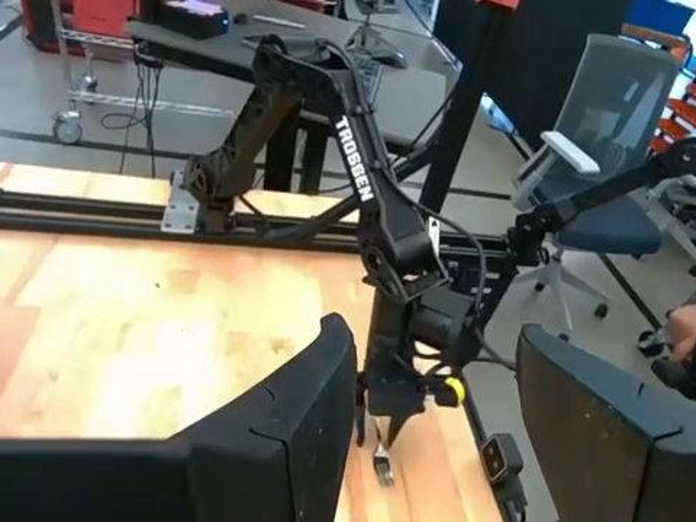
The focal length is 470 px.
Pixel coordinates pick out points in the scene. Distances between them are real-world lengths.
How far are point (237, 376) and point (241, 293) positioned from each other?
0.498ft

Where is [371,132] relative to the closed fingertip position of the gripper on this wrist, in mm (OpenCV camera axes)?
(6, -156, 390)

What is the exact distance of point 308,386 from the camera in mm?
74

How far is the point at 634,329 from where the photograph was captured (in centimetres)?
212.9

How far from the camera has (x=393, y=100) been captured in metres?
1.30

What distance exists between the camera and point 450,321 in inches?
19.48

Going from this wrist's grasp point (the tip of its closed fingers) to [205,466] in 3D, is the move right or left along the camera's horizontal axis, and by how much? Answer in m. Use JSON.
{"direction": "left", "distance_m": 0.033}

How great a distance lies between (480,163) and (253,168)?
262.7 centimetres

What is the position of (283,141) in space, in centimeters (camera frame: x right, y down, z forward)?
(-16.0, -30.4, 122.0)

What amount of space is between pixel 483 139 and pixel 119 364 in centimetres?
322.8

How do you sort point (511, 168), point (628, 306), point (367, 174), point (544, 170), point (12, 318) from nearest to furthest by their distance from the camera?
1. point (367, 174)
2. point (12, 318)
3. point (544, 170)
4. point (628, 306)
5. point (511, 168)

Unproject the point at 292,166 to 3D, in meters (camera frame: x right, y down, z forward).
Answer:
(-0.143, -0.250, 1.262)

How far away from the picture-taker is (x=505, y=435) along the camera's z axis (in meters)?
0.58

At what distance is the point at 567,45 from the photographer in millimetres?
2571

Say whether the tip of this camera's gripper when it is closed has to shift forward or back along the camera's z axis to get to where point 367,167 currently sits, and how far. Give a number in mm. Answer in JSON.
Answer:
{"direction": "forward", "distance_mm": 388}

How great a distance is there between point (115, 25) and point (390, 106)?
1.64 metres

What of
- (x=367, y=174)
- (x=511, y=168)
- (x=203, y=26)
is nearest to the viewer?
(x=367, y=174)

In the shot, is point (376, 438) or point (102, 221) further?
point (102, 221)

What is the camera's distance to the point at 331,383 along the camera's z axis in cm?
7.8

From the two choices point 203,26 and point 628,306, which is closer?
point 203,26

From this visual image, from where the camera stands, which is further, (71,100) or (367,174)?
(71,100)

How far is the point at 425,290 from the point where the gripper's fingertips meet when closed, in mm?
408

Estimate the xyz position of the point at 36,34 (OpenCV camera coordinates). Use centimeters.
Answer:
(-184.9, -135.8, 299.6)

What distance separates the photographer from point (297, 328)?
2.333 feet

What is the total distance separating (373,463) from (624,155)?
1.88 meters

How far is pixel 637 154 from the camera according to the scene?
74.56 inches

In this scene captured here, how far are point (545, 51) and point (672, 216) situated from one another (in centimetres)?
129.5
